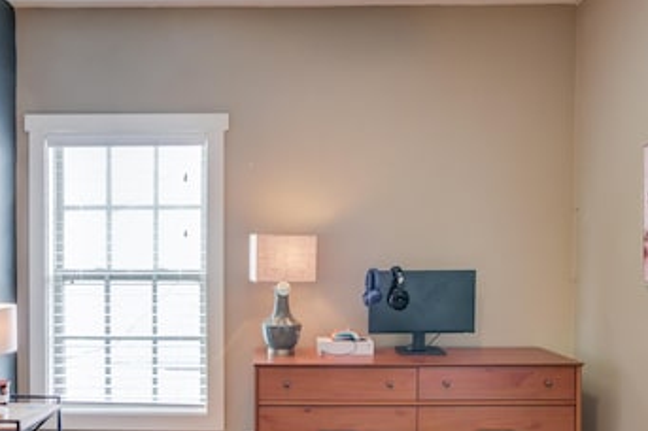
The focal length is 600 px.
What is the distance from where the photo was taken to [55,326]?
3.16m

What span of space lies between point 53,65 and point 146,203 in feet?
2.96

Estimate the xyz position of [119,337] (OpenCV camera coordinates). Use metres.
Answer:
(-1.12, 0.67, 3.17)

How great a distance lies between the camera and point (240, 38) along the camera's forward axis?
3.28 meters

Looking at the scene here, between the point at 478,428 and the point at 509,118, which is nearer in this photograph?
the point at 478,428

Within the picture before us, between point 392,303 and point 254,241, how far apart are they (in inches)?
29.8

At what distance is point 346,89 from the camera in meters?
3.31

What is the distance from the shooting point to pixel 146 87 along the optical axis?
3.23 meters

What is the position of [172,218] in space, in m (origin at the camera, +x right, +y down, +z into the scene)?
(-0.83, 0.02, 3.22)

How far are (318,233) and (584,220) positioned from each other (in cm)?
138

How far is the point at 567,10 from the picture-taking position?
3.41m

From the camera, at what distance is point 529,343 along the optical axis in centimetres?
328

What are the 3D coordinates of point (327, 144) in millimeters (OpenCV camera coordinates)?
(12, -374, 3280)

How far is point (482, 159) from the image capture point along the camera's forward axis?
10.9ft

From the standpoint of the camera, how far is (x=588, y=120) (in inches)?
128

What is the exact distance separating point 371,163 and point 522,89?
897mm

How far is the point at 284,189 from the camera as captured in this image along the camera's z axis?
3250 millimetres

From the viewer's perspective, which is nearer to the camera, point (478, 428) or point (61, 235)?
point (478, 428)

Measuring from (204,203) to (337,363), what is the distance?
1.15 metres

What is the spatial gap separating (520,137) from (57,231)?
2.56m
